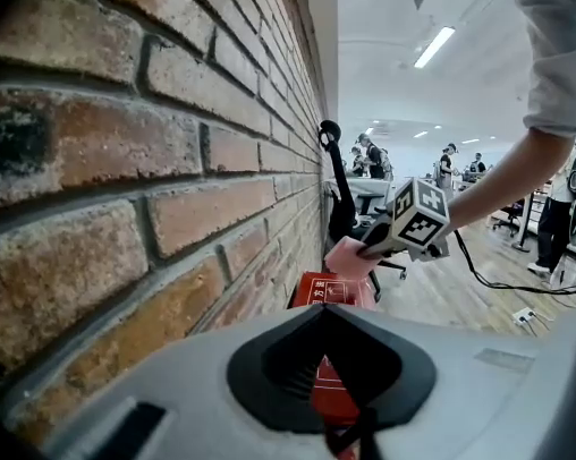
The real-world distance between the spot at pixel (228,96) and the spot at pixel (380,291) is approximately 52.8 inches.
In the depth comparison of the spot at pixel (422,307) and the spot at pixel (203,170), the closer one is the spot at pixel (203,170).
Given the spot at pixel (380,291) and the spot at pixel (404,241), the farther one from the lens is the spot at pixel (380,291).
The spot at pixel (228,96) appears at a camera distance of 6.5 inches.
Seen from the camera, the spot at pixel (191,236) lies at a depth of 5.5 inches.
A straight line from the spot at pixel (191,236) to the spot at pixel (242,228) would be 3.3 inches long.
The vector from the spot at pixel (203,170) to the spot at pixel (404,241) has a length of 11.0 inches.
